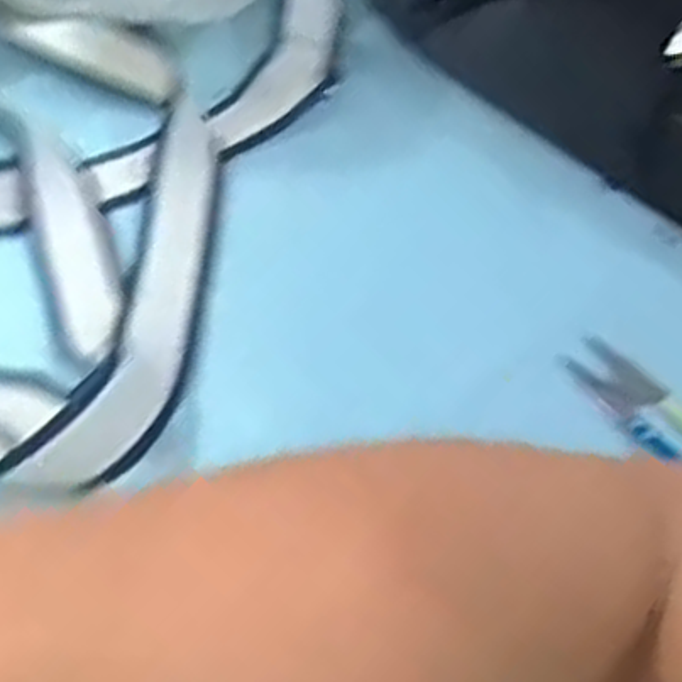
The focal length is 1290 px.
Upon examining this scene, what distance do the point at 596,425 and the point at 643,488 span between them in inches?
7.76

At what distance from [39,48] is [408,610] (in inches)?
16.63

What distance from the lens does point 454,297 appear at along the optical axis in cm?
51.9

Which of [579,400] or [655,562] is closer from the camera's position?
[655,562]

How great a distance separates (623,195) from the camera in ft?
1.852

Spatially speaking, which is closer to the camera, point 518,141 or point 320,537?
point 320,537

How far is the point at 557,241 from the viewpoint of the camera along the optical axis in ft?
1.773

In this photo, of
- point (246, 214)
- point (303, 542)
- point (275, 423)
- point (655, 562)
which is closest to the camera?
point (303, 542)

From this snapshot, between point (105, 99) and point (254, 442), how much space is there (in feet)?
0.646

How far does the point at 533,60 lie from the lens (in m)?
0.579

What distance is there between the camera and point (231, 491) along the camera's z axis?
0.249 meters

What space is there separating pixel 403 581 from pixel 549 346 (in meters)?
0.279

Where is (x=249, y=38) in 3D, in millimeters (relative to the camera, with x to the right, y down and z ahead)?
(-41, -139, 603)

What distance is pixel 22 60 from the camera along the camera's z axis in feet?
1.976

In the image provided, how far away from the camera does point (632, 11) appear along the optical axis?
0.553 meters

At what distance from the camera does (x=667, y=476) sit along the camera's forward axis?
300mm

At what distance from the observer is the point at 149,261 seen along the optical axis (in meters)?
0.523

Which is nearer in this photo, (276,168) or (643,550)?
(643,550)

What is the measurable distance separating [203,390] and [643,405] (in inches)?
6.64

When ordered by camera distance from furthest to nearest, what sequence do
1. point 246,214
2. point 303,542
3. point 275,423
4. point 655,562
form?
point 246,214, point 275,423, point 655,562, point 303,542

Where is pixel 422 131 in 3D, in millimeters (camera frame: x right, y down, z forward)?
(37, -95, 587)

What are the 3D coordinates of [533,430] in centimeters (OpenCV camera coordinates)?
(7.5, 3.5, 49.9)
